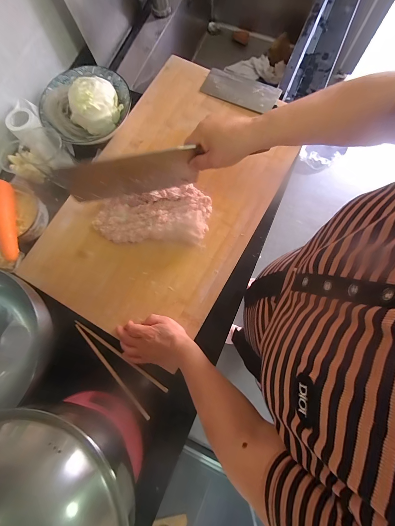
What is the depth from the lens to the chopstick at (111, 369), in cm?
46.9
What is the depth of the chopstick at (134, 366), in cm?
47.4
